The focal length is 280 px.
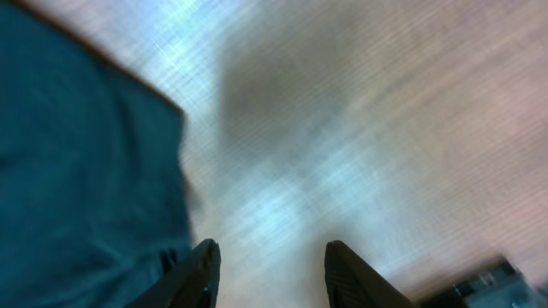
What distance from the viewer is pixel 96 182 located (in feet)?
0.594

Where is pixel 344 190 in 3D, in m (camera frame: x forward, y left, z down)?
(0.202, -0.053, 0.027)

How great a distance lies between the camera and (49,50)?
0.481ft

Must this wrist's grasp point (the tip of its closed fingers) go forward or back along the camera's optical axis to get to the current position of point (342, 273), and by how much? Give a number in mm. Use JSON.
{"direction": "back", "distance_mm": 19}

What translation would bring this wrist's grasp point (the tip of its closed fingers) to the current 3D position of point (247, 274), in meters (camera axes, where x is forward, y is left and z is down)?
(0.131, 0.019, 0.064)

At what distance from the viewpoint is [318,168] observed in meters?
0.193

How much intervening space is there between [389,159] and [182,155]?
0.141 meters

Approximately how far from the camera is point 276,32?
0.156 metres

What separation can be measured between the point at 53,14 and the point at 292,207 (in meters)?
0.181

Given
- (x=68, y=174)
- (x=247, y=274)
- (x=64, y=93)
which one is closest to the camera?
(x=64, y=93)

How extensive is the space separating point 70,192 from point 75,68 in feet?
0.271

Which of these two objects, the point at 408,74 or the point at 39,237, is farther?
the point at 39,237

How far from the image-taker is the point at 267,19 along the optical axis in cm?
15.3

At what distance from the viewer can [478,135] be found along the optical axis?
0.636ft

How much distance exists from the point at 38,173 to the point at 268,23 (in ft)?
0.560

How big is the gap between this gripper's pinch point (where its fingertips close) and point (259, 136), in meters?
0.096

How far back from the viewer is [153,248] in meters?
0.206

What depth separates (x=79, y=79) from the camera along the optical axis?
0.502 ft

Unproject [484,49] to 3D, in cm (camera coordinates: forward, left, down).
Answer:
(17.0, -13.2, -6.4)

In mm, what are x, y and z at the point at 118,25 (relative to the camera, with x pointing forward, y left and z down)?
(147, 82, -68)

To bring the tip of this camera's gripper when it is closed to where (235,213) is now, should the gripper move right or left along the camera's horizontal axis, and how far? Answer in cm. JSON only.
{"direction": "left", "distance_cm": 2.6}

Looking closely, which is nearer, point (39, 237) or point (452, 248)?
point (39, 237)

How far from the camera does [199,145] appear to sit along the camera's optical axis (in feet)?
0.585

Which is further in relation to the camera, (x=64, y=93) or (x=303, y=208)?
(x=303, y=208)

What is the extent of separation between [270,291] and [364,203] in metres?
0.111

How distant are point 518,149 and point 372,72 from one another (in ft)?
0.432

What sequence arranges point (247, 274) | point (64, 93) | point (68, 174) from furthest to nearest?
1. point (247, 274)
2. point (68, 174)
3. point (64, 93)
